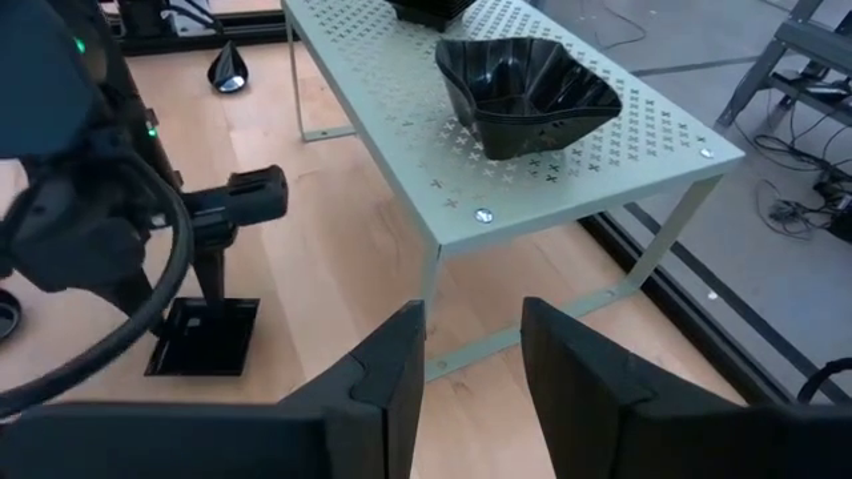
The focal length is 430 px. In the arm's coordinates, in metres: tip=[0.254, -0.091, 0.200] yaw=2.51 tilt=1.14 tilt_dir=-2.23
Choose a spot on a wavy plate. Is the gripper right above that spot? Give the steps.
Wavy plate: pixel (525, 87)
Where the gripper would land: below the picture
Gap right in the picture ≈ 0.056 m
Gap up in the picture ≈ 0.212 m
Picture right, in the arm's axes = (cos(yaw), sin(yaw)) = (cos(2.51), sin(2.51)) = (-0.807, 0.590)
Picture up, in the arm's axes = (-sin(yaw), cos(yaw)) = (-0.590, -0.807)
Move = gap right · picture right + gap up · picture up = 0.056 · (-0.807, 0.590) + 0.212 · (-0.590, -0.807) = (-0.170, -0.138) m
Goal = tip + move = (0.254, -0.091) + (-0.170, -0.138) = (0.084, -0.229) m
Distance to move = √((-0.170)² + (-0.138)²) = 0.219 m
Lined up (within 0.02 m)? 0.219 ≥ 0.02, so no
